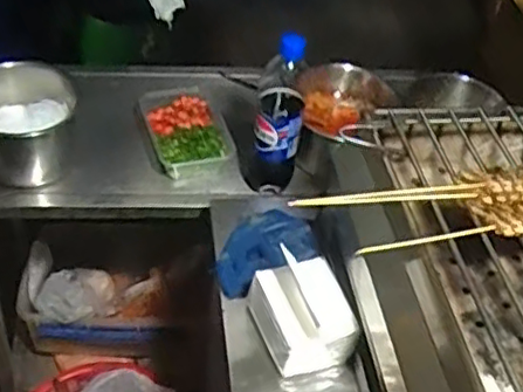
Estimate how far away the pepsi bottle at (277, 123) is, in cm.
96.5
